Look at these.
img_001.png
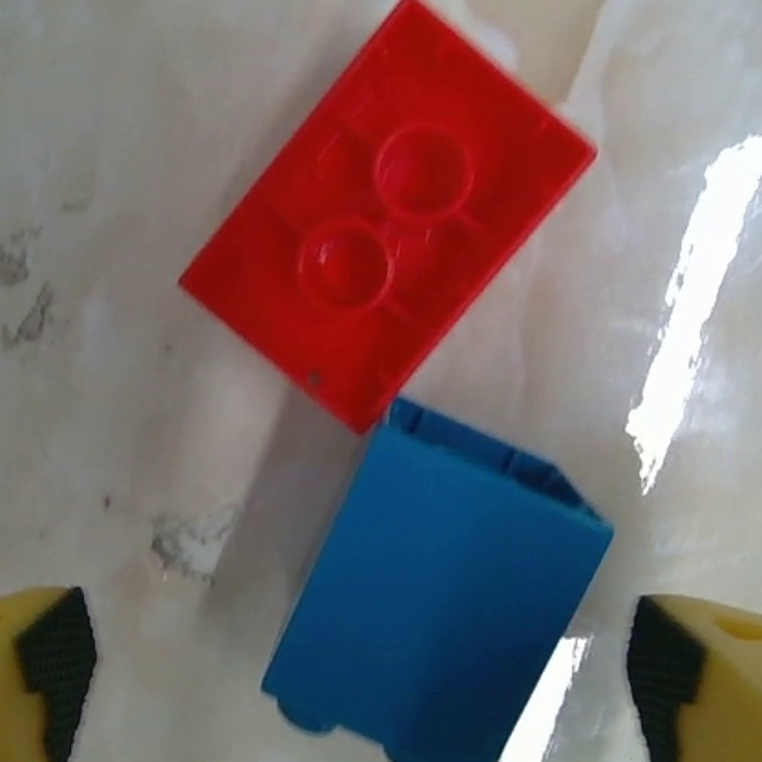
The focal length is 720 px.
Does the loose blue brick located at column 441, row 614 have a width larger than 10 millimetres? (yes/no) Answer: Yes
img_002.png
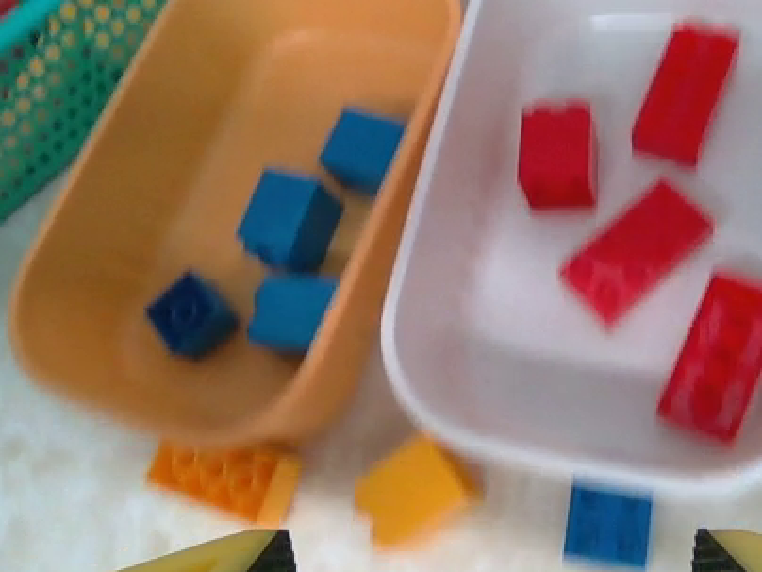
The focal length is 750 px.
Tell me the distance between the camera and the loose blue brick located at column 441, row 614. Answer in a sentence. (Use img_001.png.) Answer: Looking through the camera, the loose blue brick located at column 441, row 614 is about 88 millimetres away.
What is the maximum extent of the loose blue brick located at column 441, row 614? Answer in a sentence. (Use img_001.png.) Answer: Physically, the loose blue brick located at column 441, row 614 is about 46 millimetres in length.
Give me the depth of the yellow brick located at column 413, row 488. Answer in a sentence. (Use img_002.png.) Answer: Relative to the camera, the yellow brick located at column 413, row 488 sits at a depth of 294 millimetres.
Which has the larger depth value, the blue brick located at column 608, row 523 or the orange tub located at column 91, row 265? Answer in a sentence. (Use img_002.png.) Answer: For the blue brick located at column 608, row 523 versus the orange tub located at column 91, row 265, the deeper object is the orange tub.
